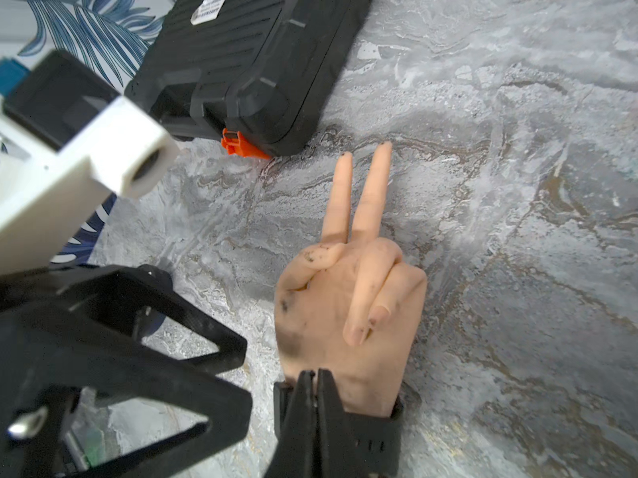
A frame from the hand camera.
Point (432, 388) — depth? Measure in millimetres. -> approximately 166 mm
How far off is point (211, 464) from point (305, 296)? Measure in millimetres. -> approximately 168 mm
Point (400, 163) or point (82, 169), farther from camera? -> point (400, 163)
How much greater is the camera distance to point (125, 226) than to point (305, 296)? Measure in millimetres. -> approximately 271 mm
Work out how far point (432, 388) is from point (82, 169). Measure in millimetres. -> approximately 208 mm
